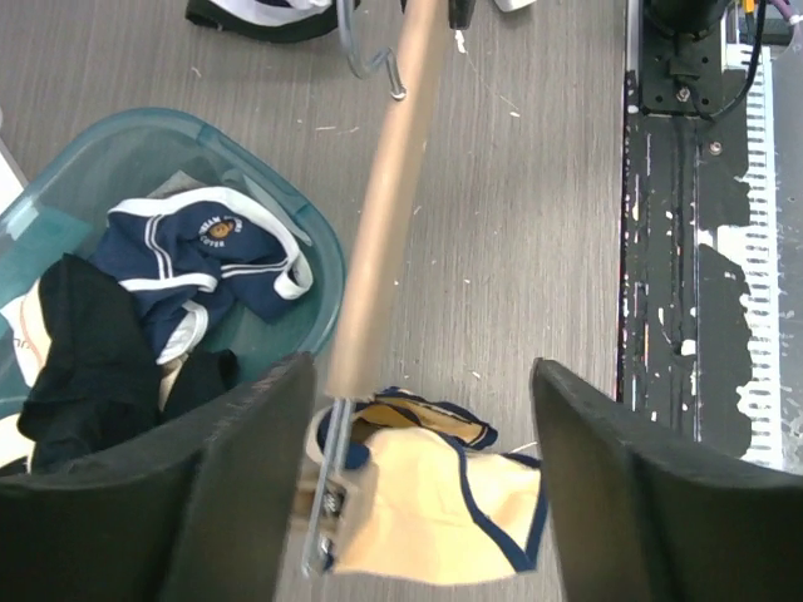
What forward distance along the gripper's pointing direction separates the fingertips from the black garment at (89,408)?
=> ~3.5 inches
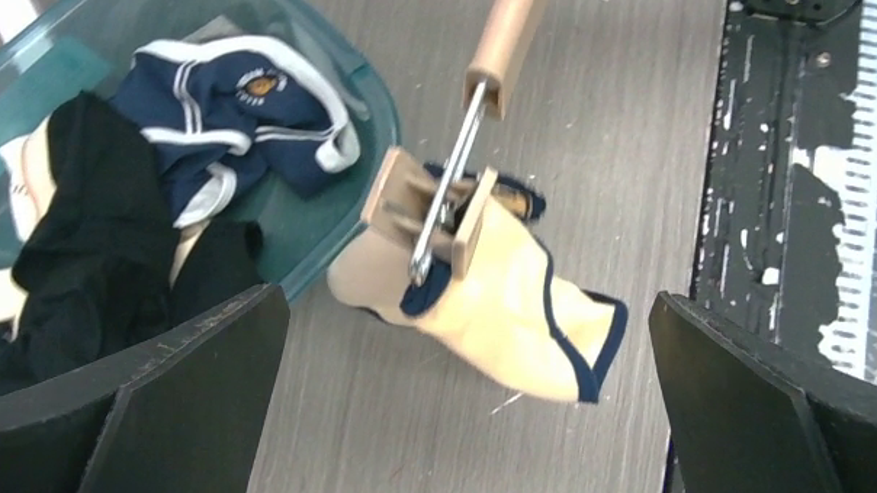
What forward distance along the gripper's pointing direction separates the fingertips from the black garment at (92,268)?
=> ~4.9 inches
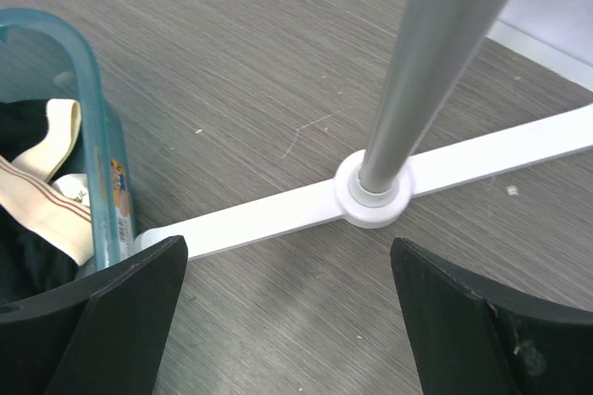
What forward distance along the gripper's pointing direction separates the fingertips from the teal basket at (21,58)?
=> ~7.4 inches
